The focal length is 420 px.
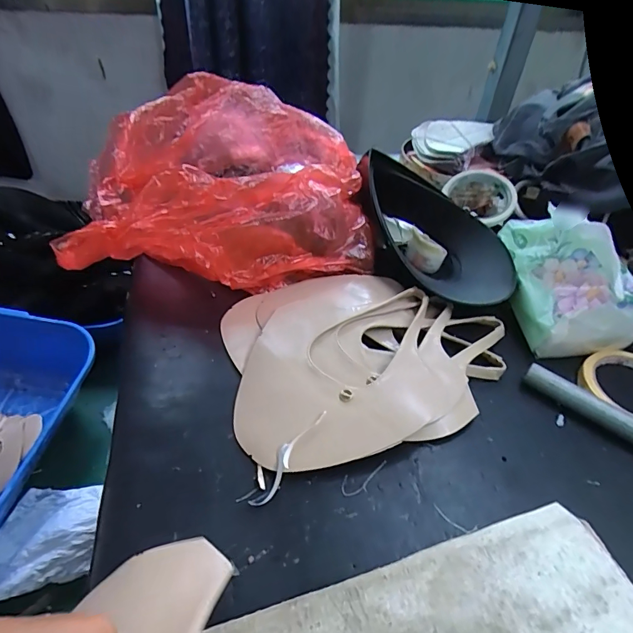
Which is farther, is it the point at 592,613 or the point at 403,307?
the point at 403,307

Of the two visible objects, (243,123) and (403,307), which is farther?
(243,123)

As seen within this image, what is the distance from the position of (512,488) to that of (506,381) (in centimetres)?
10.7

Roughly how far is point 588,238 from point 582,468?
0.21m

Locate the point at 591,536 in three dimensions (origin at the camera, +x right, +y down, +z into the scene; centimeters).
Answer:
(17.1, 13.7, 26.1)

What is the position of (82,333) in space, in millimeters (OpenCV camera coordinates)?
(-605, 44, 1082)

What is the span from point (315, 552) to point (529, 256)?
0.35 m

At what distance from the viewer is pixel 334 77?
126.1 cm

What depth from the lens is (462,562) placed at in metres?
0.24

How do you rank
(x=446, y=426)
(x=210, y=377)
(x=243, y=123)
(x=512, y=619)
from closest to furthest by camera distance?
1. (x=512, y=619)
2. (x=446, y=426)
3. (x=210, y=377)
4. (x=243, y=123)

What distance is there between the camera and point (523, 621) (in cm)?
22.5

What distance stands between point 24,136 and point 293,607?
1909 millimetres

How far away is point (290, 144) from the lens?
58.5 centimetres

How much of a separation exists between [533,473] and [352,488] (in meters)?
0.14

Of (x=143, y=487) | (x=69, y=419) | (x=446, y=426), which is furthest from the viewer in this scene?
(x=69, y=419)

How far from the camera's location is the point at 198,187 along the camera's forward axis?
0.41 m

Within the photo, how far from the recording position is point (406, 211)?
0.57 metres

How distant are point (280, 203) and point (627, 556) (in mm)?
401

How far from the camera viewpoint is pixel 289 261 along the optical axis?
0.45 m

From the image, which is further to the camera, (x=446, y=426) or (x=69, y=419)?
(x=69, y=419)

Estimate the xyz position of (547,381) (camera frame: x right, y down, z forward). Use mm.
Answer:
(203, 58, 369)

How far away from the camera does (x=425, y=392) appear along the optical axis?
34.4 centimetres

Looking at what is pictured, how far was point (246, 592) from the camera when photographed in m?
0.25
